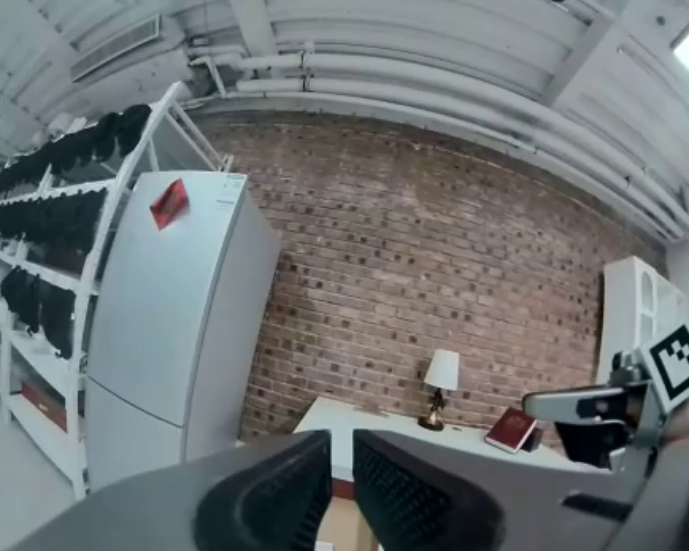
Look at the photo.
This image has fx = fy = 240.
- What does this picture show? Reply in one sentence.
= It shows a wide-angle view past dark gripper fingers of a room with a brick wall, a pale fridge beside white shelving, and a lamp and a book on a white surface.
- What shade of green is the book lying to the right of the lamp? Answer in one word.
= Red
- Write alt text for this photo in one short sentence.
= A gripper's view of a room with a brick wall, a tall fridge and a lamp on a white surface.
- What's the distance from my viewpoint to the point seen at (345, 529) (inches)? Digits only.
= 19.5
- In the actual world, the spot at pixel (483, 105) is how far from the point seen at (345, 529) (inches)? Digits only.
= 84.6
